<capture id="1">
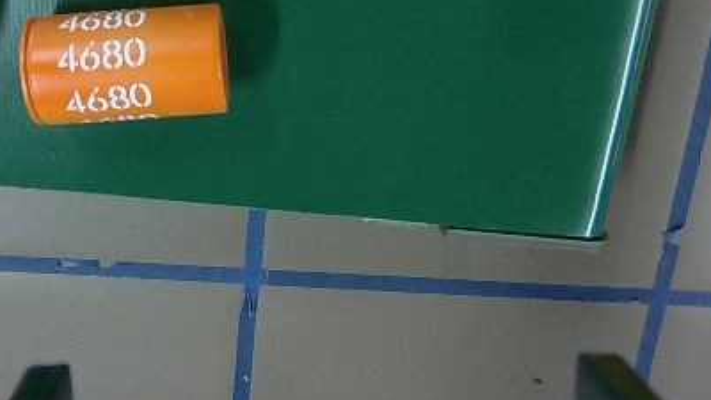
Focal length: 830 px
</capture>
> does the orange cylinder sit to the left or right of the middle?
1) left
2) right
1
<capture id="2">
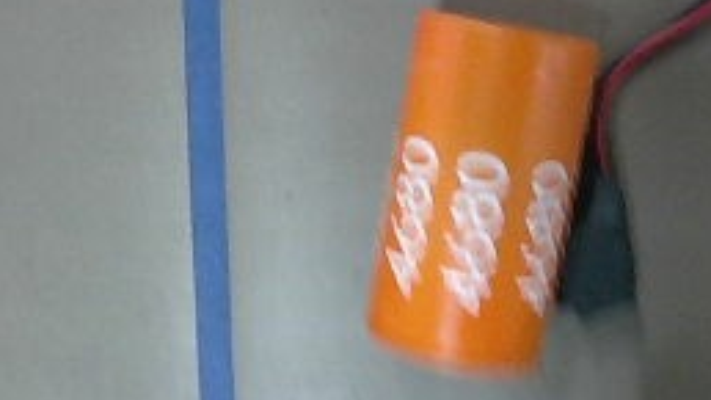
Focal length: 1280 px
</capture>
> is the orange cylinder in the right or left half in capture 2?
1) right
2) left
1
